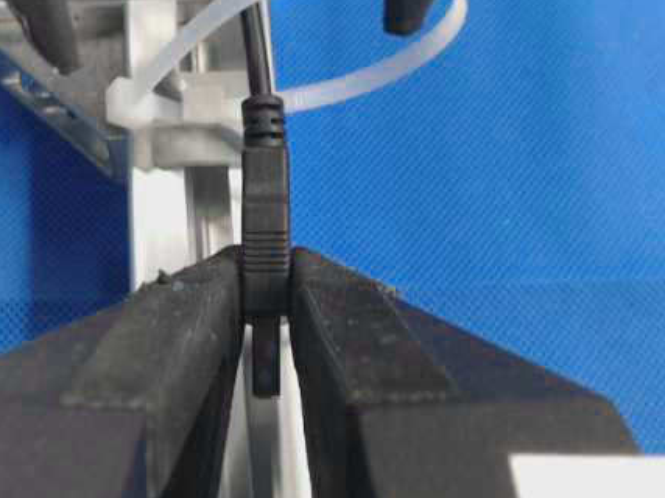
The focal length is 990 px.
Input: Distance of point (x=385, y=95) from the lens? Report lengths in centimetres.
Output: 23 centimetres
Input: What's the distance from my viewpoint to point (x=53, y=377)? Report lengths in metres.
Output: 0.08 metres
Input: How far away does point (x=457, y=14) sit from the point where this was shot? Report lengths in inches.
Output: 7 inches
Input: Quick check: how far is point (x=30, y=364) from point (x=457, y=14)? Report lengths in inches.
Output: 4 inches
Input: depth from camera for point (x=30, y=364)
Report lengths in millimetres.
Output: 87 millimetres
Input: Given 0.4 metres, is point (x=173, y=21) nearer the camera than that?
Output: yep
